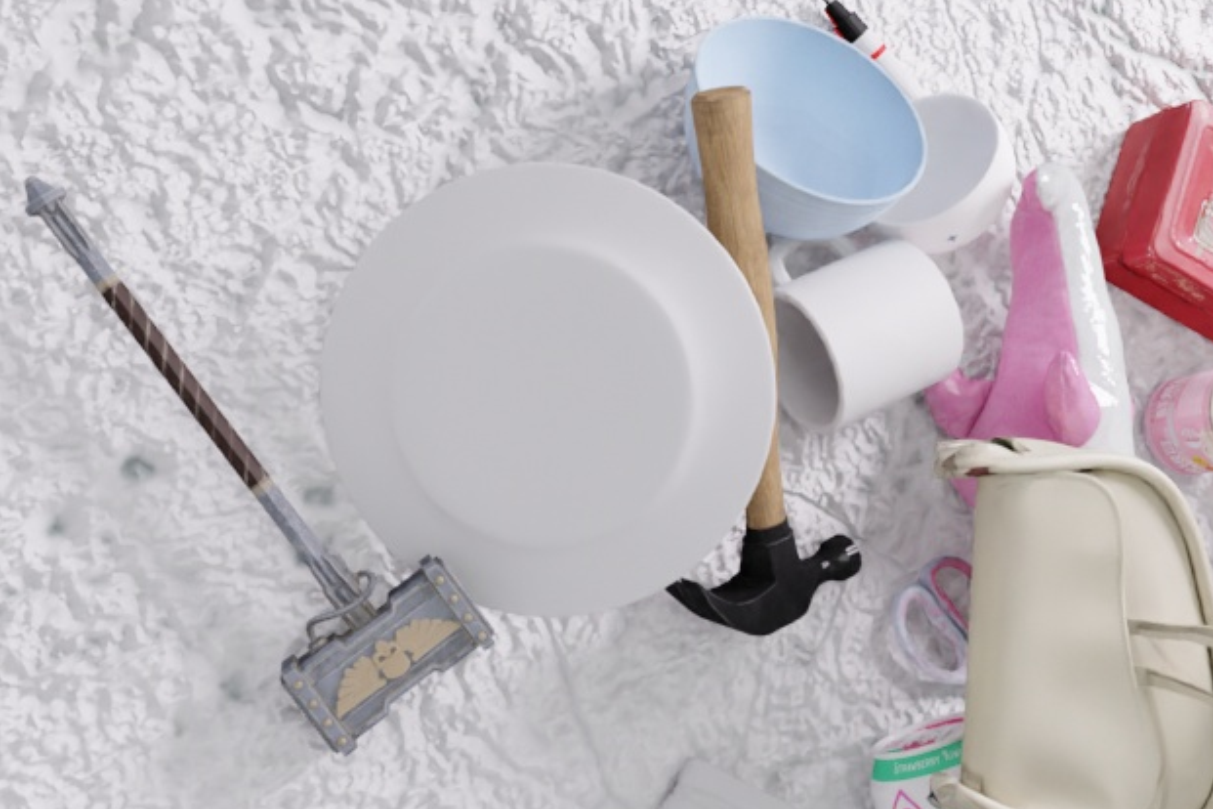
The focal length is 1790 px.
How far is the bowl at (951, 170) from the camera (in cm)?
110.9
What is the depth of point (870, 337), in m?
1.023
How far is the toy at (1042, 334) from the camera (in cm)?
111.8
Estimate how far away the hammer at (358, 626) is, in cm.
90.4
